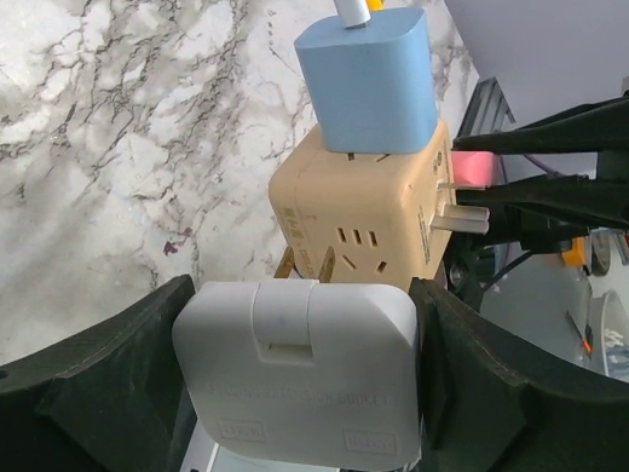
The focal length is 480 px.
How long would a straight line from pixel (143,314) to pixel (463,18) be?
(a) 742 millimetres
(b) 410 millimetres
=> a
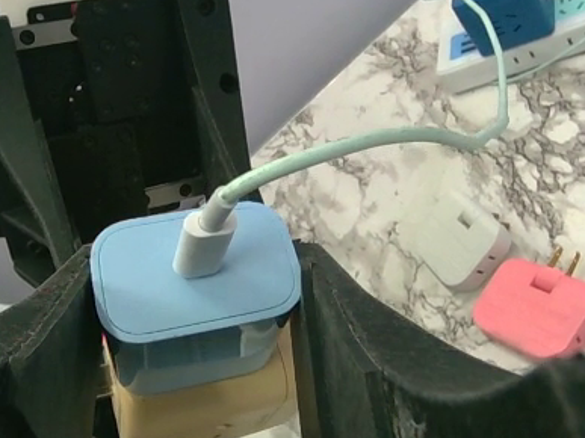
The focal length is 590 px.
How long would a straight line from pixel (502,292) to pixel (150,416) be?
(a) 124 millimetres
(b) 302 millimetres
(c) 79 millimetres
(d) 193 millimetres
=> b
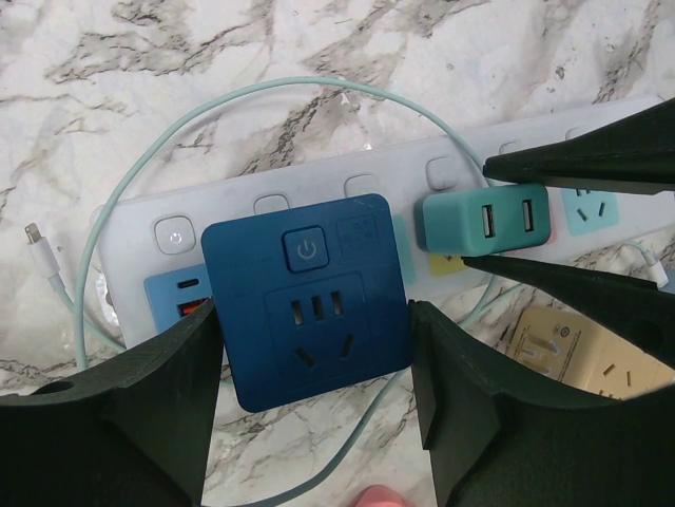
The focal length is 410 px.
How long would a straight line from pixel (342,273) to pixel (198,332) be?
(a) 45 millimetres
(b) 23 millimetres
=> a
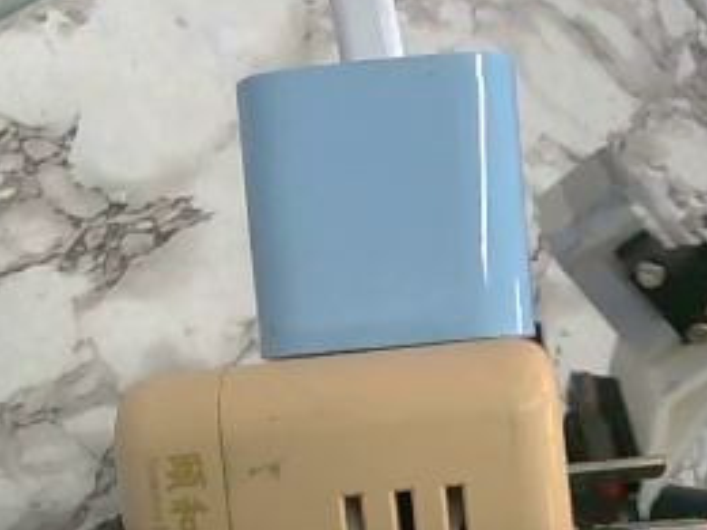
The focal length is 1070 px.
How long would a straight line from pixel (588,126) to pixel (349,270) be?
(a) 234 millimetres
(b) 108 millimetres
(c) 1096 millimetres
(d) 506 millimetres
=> d
